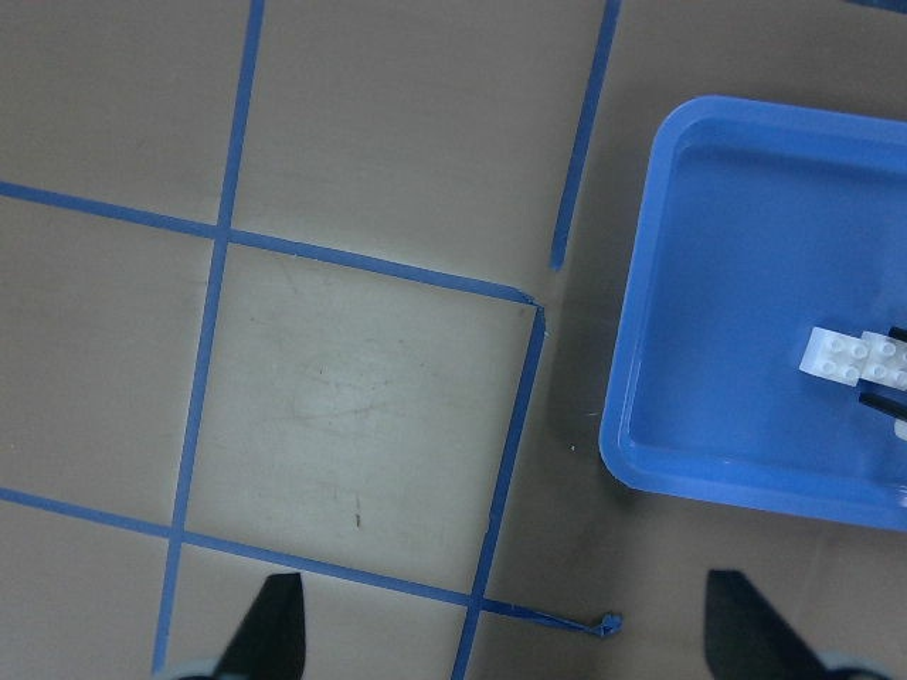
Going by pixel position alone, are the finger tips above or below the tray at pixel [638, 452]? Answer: The finger tips appear below the tray at pixel [638, 452] in the image.
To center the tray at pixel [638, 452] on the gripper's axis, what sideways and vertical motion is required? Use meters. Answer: It's 0.118 m right and 0.055 m down in the gripper's frame.
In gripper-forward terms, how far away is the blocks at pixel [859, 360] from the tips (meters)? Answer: That'd be 0.287 m.
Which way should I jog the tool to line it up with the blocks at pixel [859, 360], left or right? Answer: Right, no doubt.
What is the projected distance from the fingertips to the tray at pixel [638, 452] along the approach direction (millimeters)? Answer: I'd say 309 mm.
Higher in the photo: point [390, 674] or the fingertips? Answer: The fingertips are higher in the photo.
